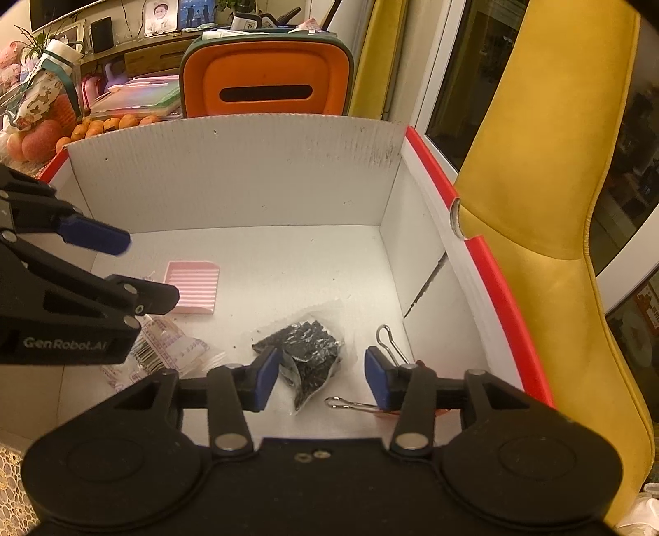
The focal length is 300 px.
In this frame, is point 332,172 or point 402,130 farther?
point 332,172

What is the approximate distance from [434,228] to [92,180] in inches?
10.44

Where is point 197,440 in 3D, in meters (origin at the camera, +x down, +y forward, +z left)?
(0.098, 0.160, 0.077)

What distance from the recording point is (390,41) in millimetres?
1013

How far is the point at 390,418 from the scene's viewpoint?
18.4 centimetres

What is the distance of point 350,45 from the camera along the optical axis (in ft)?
3.686

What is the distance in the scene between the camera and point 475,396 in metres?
0.073

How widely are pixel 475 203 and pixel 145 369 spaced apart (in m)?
0.347

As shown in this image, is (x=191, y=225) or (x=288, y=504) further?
(x=191, y=225)

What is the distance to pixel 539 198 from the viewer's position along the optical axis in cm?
24.6

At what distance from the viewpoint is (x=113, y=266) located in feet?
0.748

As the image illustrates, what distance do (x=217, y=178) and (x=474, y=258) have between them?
191 millimetres

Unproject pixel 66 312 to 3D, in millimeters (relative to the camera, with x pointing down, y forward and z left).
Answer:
(10, 73, 83)

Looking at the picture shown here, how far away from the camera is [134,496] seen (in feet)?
0.114

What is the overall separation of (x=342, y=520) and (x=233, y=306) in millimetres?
197

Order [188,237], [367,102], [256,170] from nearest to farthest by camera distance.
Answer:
[256,170], [188,237], [367,102]

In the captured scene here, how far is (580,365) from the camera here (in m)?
0.255

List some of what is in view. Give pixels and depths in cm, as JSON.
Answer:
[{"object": "yellow chair", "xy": [536, 186], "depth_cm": 24.3}, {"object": "printed plastic packet", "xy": [169, 351], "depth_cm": 15.6}]
